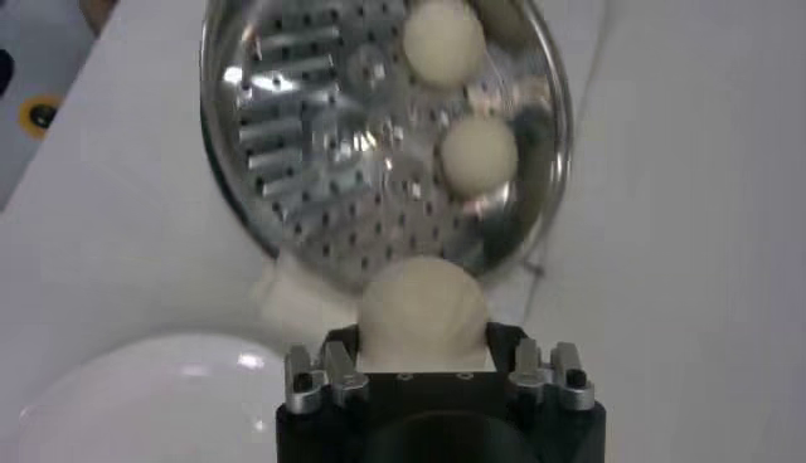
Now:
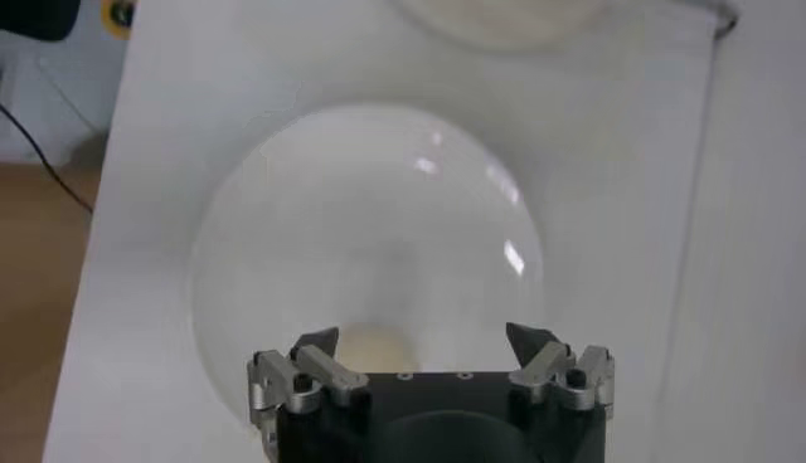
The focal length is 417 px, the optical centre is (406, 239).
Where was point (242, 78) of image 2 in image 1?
[88, 290]
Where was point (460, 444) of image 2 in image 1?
on the gripper
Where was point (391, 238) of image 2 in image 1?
[203, 437]
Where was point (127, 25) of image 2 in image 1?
[46, 127]
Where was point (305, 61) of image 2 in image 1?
[153, 277]
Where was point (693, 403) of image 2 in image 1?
out of view
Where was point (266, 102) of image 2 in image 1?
[107, 311]
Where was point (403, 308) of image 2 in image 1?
out of view
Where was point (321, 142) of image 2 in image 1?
[147, 358]
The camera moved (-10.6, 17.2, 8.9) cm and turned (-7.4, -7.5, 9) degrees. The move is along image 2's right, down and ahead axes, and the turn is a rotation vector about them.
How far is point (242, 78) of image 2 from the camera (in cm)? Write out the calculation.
In image 1: (88, 290)
Lens distortion: small
With the camera's turn undone = (88, 290) rotated by (7.4, 7.5, -9) degrees = (177, 274)
Shift in y = 274 - 78 = 196 px
Pixels from centre = 274 - 239 = 35 px
Depth = (focal length * move down - pixels from centre * move ahead) / shift = (417 * 17.2 - 35 * 8.9) / 196 = (7172.4 - 311.5) / 196 = 6860.9 / 196 = 35.0 cm
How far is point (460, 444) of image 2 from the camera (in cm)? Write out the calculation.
In image 1: it moves with the camera, so can't triangulate
Depth: about 12.5 cm
